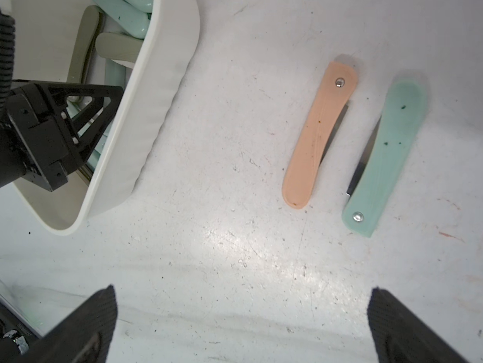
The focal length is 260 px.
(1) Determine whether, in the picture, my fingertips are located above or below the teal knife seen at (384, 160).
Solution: The fingertips appear below the teal knife seen at (384, 160) in the picture.
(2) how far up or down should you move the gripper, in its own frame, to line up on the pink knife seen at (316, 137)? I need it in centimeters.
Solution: 1.8 centimeters up in the wrist view.
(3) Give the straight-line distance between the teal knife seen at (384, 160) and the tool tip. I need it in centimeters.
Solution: I'd put it at 12.3 centimeters.
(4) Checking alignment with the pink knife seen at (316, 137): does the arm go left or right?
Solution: Right for the pink knife seen at (316, 137).
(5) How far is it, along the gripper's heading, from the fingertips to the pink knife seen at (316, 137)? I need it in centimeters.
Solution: 10.5 centimeters ahead.
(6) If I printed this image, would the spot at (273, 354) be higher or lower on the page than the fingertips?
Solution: The spot at (273, 354) is lower in the image.
